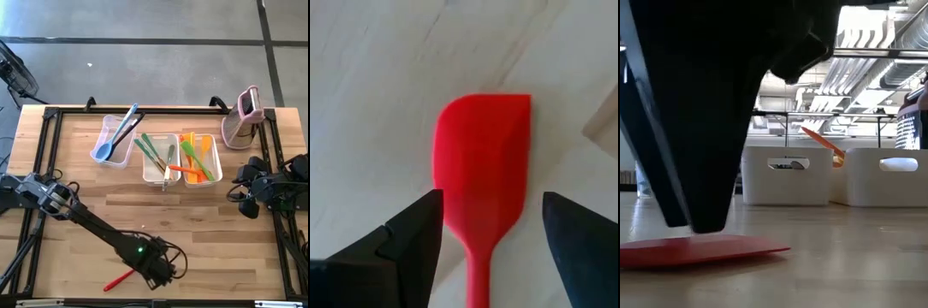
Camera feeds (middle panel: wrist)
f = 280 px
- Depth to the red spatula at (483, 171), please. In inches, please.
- approx. 4.4 in
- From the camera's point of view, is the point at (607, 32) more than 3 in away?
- yes
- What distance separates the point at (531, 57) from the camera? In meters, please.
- approx. 0.107 m
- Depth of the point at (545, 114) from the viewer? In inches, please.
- approx. 4.5 in
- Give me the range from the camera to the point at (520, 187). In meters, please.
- approx. 0.117 m
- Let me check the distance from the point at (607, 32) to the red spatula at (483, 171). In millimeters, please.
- approx. 72 mm
